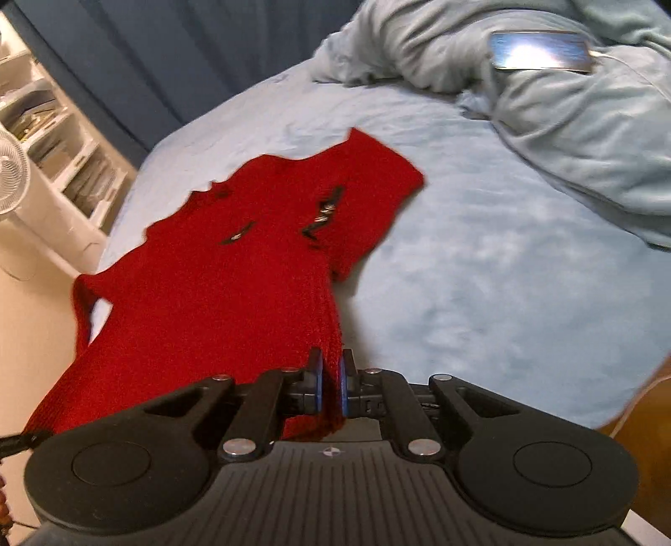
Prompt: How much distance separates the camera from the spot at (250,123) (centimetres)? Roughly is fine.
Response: 89 cm

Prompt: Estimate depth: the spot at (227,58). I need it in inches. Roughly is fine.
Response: 42 in

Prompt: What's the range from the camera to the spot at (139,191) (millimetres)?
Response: 961 mm

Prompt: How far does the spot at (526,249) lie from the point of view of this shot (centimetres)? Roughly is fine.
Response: 32 cm

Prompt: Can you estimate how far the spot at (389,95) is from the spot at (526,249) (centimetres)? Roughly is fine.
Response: 56 cm

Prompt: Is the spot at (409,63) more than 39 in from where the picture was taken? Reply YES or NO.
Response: NO

